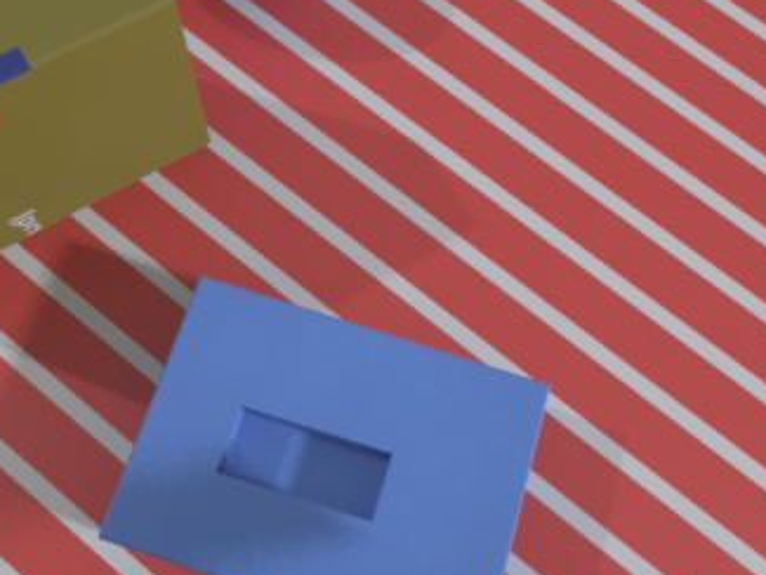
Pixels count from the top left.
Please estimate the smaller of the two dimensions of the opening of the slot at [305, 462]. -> about 1.3 cm
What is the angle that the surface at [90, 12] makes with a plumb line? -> about 90 deg
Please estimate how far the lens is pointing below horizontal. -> about 70 deg
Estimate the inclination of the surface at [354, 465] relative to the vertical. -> about 89 deg
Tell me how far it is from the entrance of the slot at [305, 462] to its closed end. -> about 0.8 cm
